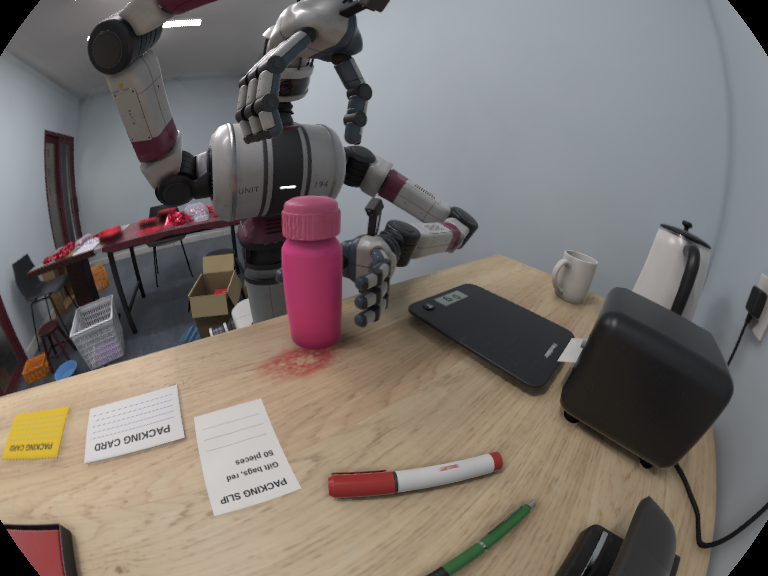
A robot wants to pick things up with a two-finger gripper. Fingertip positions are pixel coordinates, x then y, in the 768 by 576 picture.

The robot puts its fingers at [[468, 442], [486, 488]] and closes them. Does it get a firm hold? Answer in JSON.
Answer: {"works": false, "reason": "off_balance"}

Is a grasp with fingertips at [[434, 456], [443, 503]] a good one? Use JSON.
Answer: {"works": true}

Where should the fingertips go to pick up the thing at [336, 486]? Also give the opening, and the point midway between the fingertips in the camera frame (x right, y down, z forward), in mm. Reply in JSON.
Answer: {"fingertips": [[413, 461], [424, 503]], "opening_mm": 38, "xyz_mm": [27, 147, 167]}

